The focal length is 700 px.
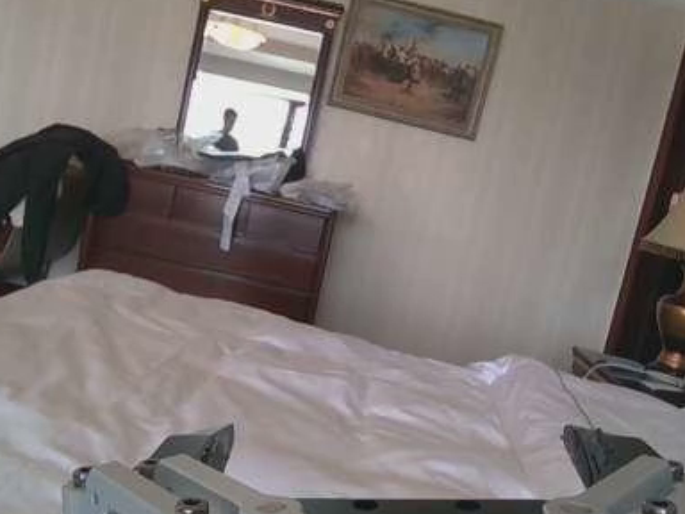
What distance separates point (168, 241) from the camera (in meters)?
3.344

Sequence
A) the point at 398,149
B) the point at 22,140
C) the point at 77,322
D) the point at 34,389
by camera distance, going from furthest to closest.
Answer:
1. the point at 398,149
2. the point at 22,140
3. the point at 77,322
4. the point at 34,389

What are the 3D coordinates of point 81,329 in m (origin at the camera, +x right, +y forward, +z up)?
(-0.501, 1.353, -0.140)

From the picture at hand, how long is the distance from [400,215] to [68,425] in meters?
3.001

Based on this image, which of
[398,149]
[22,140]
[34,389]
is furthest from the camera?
[398,149]

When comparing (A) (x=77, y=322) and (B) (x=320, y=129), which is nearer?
(A) (x=77, y=322)

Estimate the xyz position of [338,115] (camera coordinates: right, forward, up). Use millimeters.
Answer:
(-21, 3744, 752)

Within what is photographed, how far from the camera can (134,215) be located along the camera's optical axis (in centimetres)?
334.5

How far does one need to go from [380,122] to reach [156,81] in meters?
1.213

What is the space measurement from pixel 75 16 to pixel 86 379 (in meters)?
3.217

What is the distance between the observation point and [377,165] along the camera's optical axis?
3759mm

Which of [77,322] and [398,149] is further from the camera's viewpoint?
[398,149]

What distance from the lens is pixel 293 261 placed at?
10.927ft

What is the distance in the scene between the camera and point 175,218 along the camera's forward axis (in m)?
3.333

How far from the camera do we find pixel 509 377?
1.695 metres

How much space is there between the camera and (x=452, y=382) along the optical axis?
1693mm

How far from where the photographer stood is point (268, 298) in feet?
10.984

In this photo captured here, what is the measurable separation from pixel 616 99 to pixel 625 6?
18.85 inches

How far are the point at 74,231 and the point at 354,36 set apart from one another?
5.632 feet

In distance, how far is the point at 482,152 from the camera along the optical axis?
3729 mm

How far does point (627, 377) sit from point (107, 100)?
2938 mm

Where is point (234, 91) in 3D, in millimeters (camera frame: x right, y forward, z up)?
(-562, 3701, 862)

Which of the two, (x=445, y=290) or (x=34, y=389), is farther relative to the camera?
(x=445, y=290)
